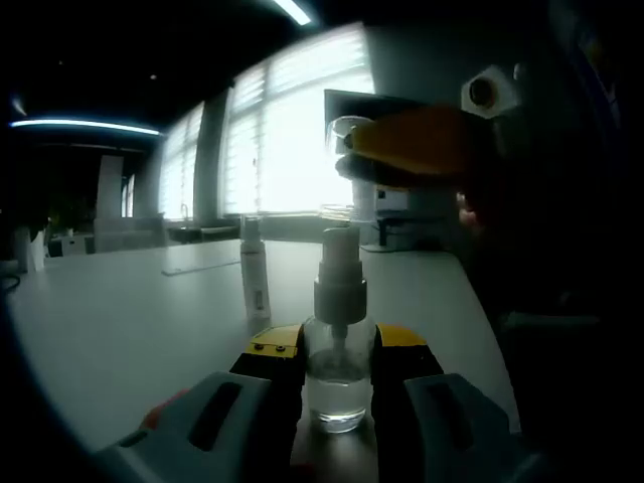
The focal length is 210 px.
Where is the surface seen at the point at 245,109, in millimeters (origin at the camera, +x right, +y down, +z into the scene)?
(-938, -1381, 1992)

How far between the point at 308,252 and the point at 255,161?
4.880ft

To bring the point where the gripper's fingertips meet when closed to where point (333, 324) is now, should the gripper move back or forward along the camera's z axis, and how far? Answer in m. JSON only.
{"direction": "back", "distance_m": 0.043}

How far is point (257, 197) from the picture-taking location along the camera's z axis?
1.883m

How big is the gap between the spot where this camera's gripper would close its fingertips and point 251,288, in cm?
13.1

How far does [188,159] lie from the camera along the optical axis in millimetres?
2570

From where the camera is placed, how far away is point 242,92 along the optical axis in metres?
2.037

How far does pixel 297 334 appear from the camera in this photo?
93mm

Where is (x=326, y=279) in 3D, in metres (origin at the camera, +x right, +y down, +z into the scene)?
(-0.001, 0.019, 0.083)

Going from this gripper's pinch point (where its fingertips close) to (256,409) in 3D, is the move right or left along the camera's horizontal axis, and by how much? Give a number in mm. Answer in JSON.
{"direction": "left", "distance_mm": 18}

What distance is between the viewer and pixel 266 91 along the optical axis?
1844 mm

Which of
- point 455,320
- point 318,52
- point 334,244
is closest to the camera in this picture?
point 334,244

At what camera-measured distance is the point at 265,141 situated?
1827mm

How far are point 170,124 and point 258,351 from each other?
4.666 metres

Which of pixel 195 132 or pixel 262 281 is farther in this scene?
pixel 195 132

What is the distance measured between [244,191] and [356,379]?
2118mm

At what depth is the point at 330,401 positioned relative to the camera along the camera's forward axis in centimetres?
8.3

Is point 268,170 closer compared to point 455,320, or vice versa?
point 455,320

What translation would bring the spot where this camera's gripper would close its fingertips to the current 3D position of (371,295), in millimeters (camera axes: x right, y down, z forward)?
(67, 43, 180)

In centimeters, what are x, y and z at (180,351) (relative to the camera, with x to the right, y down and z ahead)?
(-13.3, 10.7, 13.6)

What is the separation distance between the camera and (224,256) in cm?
66.5

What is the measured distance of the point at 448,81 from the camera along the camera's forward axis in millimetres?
1012

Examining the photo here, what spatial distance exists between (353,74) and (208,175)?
76.56 inches

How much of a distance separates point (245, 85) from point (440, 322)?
2868mm

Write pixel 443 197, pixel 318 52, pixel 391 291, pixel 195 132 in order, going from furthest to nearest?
pixel 195 132
pixel 318 52
pixel 443 197
pixel 391 291

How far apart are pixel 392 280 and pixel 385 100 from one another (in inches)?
40.64

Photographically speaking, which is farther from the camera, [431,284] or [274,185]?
[274,185]
